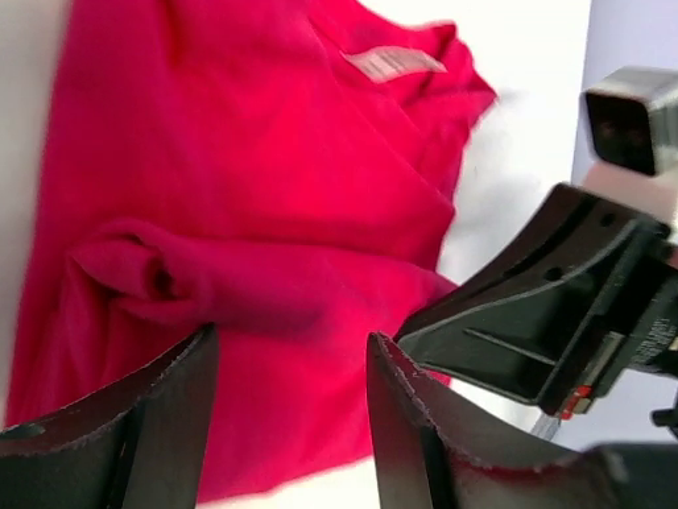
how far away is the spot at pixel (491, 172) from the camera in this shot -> Around 41.7 cm
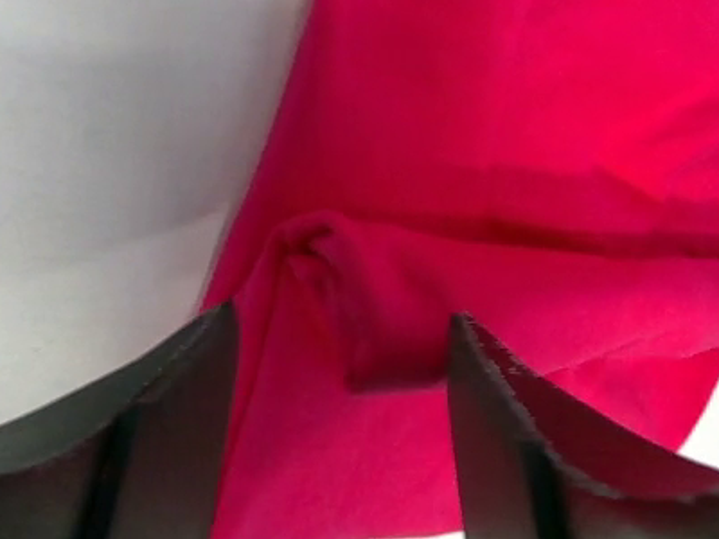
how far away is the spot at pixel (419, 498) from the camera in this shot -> Around 23.1 cm
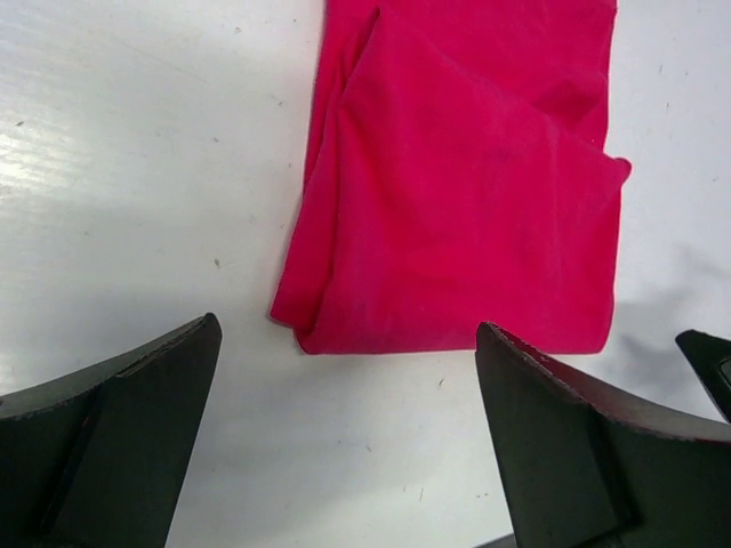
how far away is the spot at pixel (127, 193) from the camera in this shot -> Around 16.6 cm
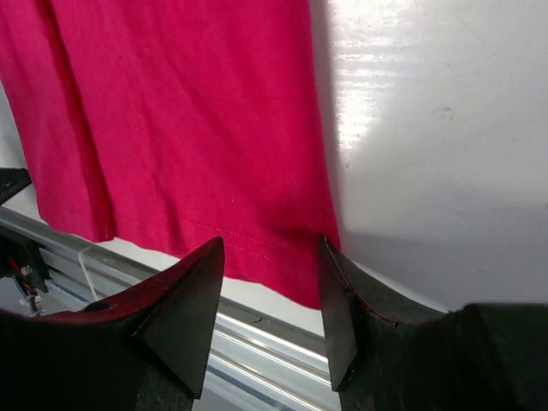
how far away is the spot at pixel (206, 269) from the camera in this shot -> Around 11.7 cm
